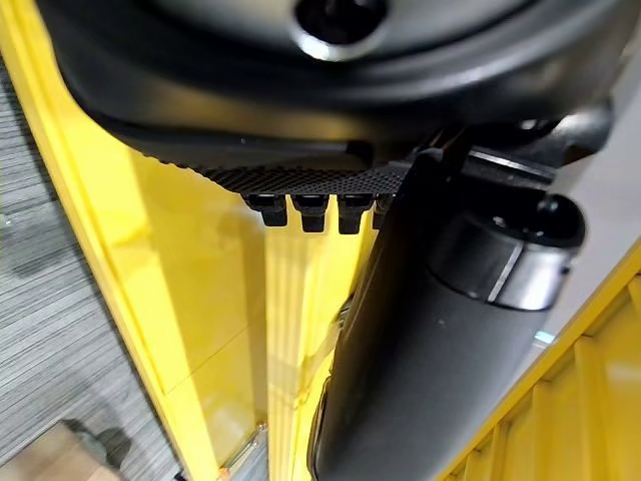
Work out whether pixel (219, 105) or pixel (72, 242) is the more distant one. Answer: pixel (72, 242)
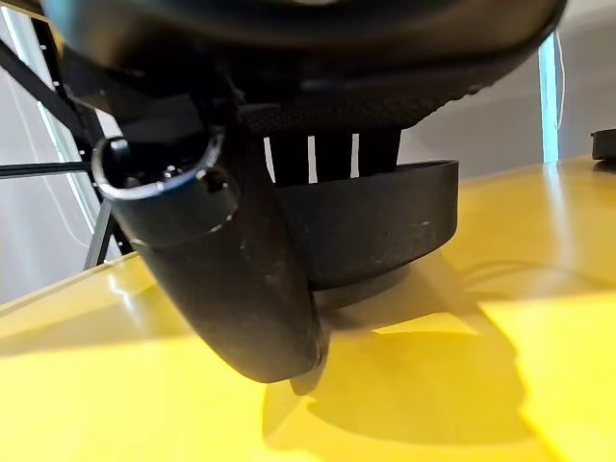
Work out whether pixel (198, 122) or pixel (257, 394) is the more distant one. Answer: pixel (257, 394)
